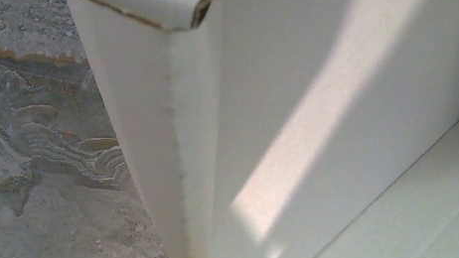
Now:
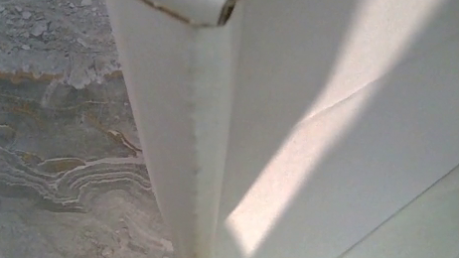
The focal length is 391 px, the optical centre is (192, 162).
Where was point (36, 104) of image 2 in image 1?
[77, 87]
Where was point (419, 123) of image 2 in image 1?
[437, 115]
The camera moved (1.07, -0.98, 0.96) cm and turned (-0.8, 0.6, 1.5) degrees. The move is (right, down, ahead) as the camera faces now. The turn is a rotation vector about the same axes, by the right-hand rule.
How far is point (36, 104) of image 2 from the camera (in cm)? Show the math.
In image 1: (77, 87)
Lens distortion: small
With the camera's turn undone = (77, 87) rotated by (0.8, -0.6, -1.5) degrees = (70, 84)
Shift in x = 70 - 36 = 34 px
Pixels from centre = 70 - 192 = -122 px
Depth = (focal length * move right - pixels from centre * move ahead) / shift = (391 * 1.07 - (-122) * 0.96) / 34 = (418.37 - (-117.12)) / 34 = 535.49 / 34 = 15.7 cm
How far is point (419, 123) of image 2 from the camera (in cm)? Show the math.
In image 1: (437, 115)
Lens distortion: small
With the camera's turn undone = (437, 115) rotated by (0.8, -0.6, -1.5) degrees = (430, 103)
Shift in y = 103 - 123 = -20 px
Pixels from centre = 103 - 162 = -59 px
Depth = (focal length * move down - pixels from centre * move ahead) / shift = (391 * (-0.98) - (-59) * 0.96) / (-20) = (-383.18 - (-56.64)) / (-20) = -326.54 / (-20) = 16.3 cm
